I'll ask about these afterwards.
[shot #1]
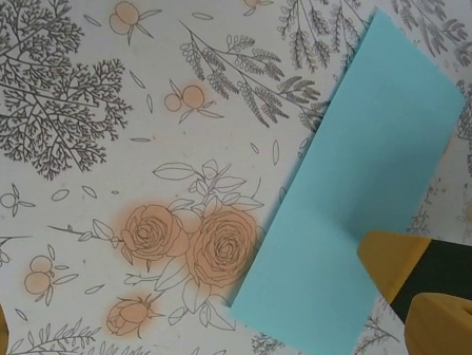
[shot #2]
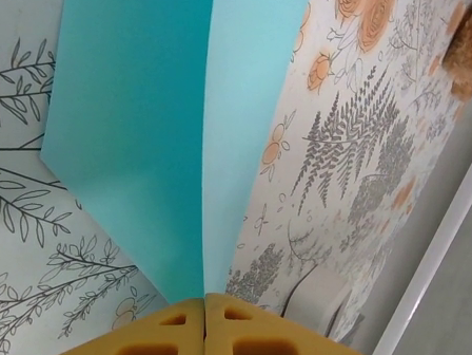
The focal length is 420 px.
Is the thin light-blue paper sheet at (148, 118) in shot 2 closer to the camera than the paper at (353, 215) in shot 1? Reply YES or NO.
YES

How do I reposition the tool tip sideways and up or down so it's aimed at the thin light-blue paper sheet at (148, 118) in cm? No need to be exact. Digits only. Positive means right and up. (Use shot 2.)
(-1, 4)

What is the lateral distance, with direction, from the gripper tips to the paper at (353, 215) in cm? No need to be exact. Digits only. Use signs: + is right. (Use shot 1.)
9

